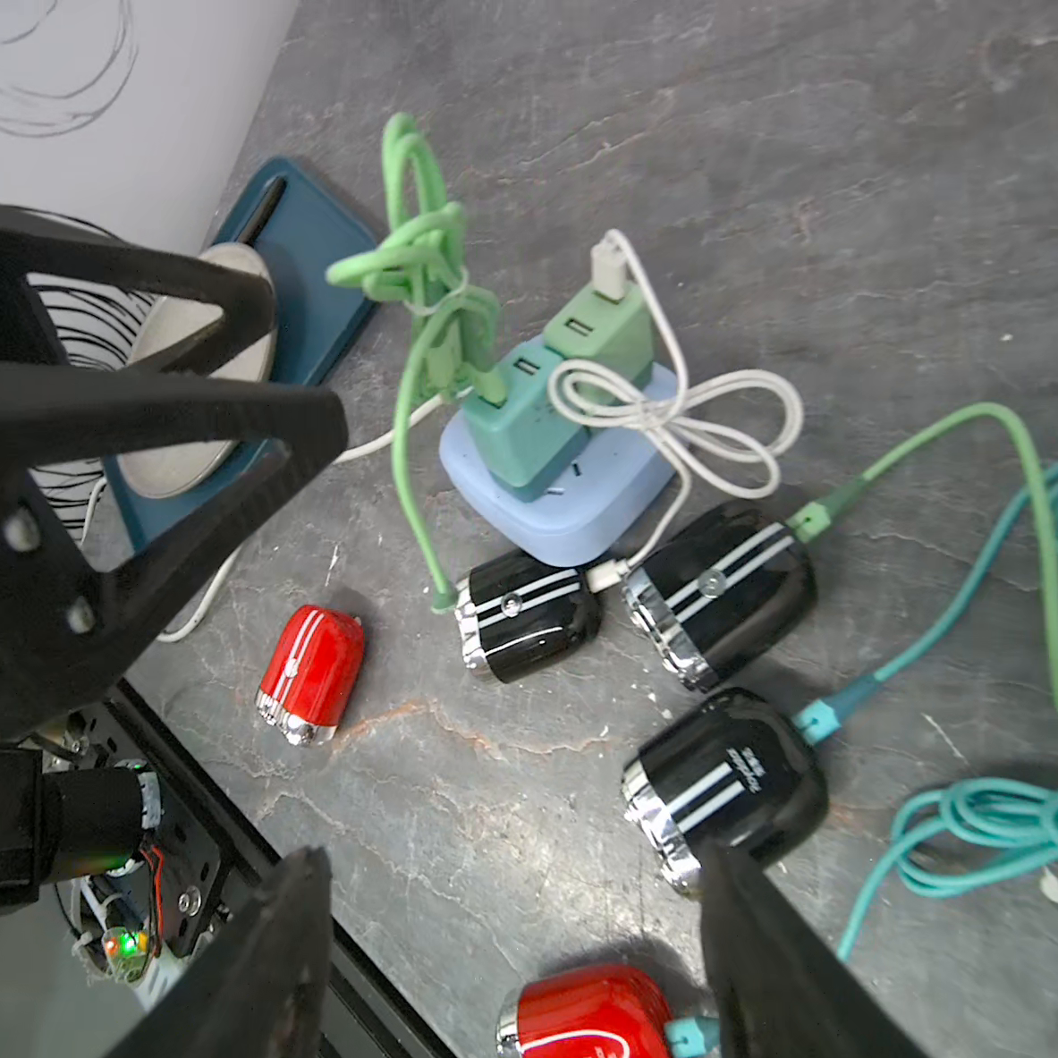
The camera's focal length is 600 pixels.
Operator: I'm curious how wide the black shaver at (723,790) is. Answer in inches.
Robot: 2.6
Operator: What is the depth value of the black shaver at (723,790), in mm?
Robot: 217
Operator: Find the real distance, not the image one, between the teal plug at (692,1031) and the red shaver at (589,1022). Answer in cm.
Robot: 3.7
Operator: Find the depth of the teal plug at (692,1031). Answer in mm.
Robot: 218
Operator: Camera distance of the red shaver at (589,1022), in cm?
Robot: 22.5
